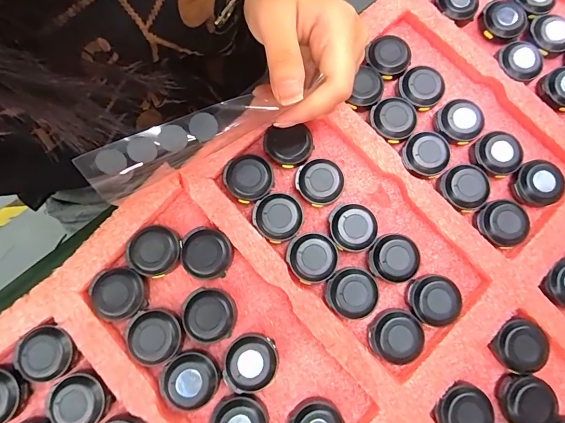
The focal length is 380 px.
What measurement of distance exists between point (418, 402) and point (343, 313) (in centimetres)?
6.1

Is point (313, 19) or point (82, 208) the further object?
point (82, 208)

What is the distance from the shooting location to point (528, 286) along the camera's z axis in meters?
0.220

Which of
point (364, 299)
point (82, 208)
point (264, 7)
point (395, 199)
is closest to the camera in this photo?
point (264, 7)

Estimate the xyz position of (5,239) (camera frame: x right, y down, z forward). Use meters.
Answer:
(-0.717, 0.069, 1.020)

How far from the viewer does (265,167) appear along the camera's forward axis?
231mm

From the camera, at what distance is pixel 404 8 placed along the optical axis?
250mm

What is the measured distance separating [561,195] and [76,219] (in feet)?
1.488

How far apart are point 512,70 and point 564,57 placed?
4.7 centimetres

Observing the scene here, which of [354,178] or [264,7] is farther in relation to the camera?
[354,178]

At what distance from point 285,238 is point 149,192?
0.284 feet

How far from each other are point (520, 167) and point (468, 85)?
0.218ft

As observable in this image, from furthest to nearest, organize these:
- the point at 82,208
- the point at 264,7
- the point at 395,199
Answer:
the point at 82,208 → the point at 395,199 → the point at 264,7

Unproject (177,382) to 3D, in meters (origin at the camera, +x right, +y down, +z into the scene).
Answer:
(-0.056, 0.091, 0.211)

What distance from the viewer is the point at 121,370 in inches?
8.38

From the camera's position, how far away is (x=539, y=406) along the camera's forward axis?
20.8 cm

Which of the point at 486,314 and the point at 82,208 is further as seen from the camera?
the point at 82,208

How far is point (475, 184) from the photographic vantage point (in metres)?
0.227

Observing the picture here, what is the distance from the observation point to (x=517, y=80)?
241 mm

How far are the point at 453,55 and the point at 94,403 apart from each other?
0.303 metres

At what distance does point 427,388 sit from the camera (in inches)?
8.34

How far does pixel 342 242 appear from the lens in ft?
0.741

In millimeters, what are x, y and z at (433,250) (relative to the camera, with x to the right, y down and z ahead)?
(94, 24, 234)
